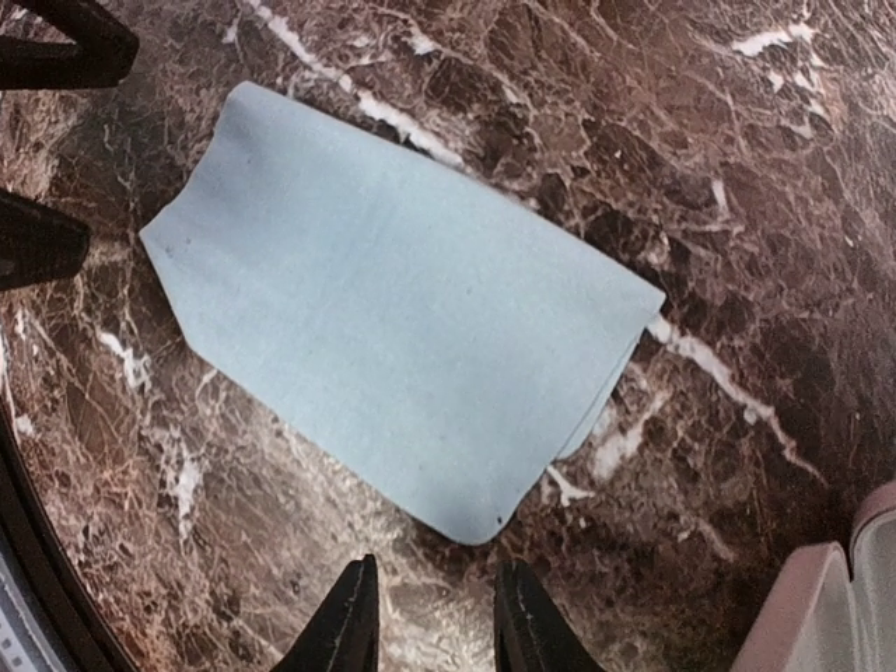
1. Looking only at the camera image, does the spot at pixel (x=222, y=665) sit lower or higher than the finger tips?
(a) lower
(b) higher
a
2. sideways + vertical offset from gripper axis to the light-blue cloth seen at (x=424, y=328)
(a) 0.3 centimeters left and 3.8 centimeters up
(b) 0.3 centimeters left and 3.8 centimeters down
a
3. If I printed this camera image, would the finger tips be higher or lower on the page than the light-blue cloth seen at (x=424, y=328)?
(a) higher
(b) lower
b
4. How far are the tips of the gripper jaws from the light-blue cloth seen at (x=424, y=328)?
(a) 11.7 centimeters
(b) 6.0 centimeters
b
